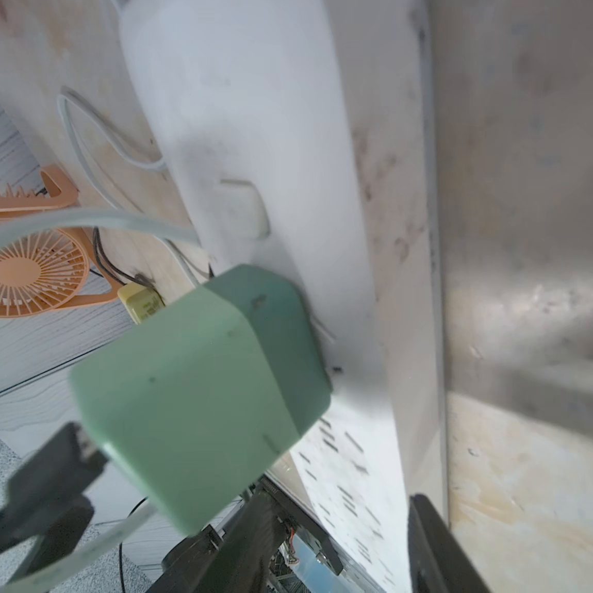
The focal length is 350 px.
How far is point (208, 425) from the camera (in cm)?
7.0
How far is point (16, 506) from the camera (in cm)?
10.4
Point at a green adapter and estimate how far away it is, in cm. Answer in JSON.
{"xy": [200, 396], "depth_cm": 6.8}
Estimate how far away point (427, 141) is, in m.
0.066
